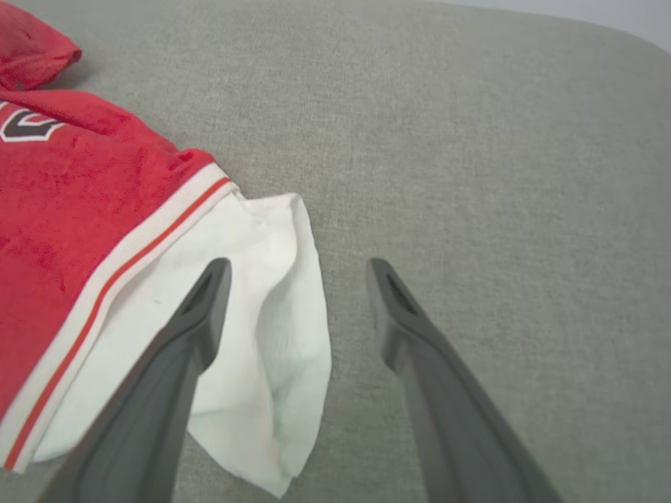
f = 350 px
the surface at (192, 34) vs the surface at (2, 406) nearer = the surface at (2, 406)
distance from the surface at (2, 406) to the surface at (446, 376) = 17.1 centimetres
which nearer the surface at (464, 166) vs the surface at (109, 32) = the surface at (464, 166)
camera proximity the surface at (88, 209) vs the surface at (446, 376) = the surface at (446, 376)
